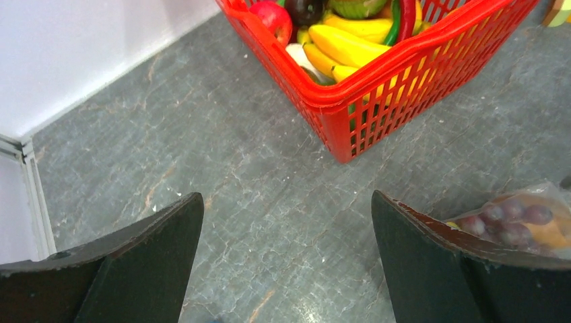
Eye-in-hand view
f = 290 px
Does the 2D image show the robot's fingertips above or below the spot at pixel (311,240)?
above
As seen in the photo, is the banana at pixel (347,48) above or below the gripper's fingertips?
above
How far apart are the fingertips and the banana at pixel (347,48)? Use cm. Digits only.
25.8
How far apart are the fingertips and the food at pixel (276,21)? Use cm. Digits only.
37.1
